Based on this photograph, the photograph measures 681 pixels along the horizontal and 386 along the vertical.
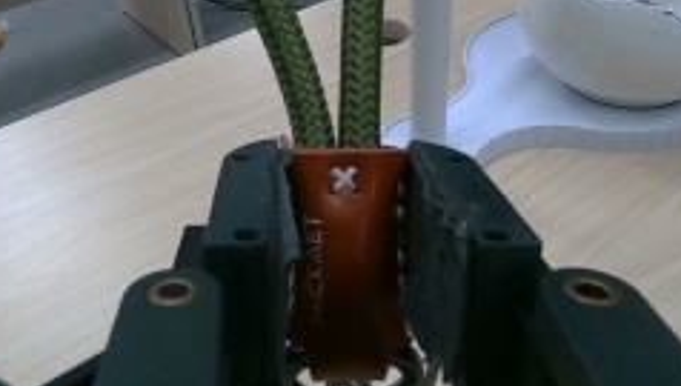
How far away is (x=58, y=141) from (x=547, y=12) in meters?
0.322

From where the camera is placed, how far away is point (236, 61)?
0.480m

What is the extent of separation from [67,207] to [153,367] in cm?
33.3

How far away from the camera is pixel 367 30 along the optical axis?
10.8cm

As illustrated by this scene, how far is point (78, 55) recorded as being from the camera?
83.87 inches

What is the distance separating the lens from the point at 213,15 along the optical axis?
87.06 inches

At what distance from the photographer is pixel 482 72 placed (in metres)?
0.412

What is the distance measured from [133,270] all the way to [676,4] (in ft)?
1.165

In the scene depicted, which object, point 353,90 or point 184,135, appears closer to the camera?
point 353,90

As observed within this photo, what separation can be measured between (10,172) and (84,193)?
0.065 m

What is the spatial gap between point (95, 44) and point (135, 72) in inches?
13.10

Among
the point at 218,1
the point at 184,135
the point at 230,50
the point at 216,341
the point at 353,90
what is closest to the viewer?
the point at 216,341

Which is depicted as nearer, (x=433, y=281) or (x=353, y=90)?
(x=433, y=281)

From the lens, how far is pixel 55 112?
441mm

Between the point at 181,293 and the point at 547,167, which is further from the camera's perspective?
the point at 547,167

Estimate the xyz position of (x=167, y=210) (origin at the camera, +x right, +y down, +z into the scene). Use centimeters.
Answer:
(-10.0, 1.0, 35.2)

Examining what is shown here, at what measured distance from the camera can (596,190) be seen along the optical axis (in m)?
0.341

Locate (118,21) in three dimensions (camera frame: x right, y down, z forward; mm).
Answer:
(-864, -667, 2318)

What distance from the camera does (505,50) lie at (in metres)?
0.431

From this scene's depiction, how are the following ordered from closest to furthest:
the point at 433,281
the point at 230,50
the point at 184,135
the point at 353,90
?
the point at 433,281
the point at 353,90
the point at 184,135
the point at 230,50

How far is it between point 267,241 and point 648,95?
327 mm

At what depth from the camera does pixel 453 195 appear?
0.291 ft

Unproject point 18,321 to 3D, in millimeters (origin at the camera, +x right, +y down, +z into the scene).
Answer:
(-157, 63, 296)
